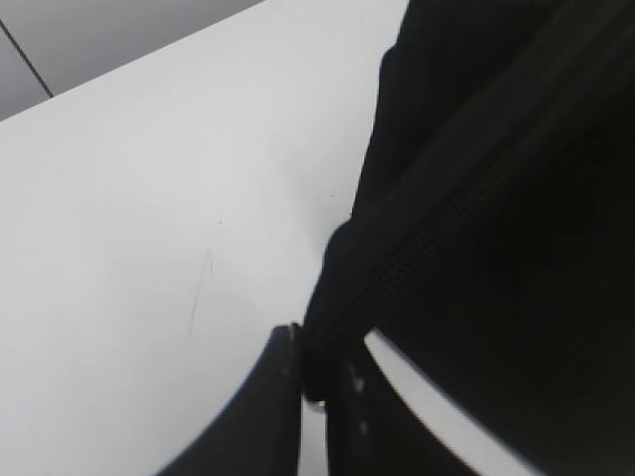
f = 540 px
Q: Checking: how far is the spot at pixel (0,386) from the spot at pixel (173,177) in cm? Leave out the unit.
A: 14
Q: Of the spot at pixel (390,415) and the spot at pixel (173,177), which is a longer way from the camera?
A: spot at pixel (173,177)
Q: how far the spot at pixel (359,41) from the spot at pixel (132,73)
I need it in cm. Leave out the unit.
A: 16
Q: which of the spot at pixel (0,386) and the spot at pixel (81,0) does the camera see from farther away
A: spot at pixel (81,0)
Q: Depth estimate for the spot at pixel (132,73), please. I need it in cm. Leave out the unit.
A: 39
